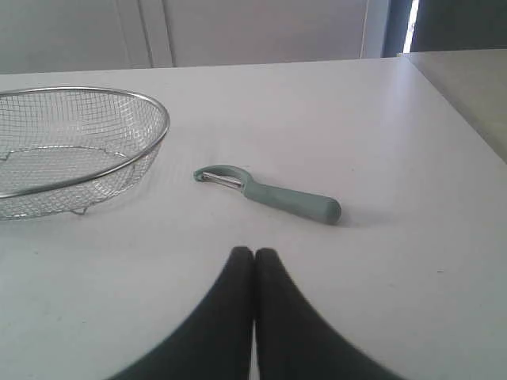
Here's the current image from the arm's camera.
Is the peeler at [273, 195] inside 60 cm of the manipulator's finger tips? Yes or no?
yes
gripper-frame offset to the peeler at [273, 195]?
right 2.4 cm; down 8.0 cm; forward 24.4 cm
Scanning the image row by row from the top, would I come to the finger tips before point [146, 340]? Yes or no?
yes
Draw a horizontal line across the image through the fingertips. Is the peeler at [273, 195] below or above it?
above
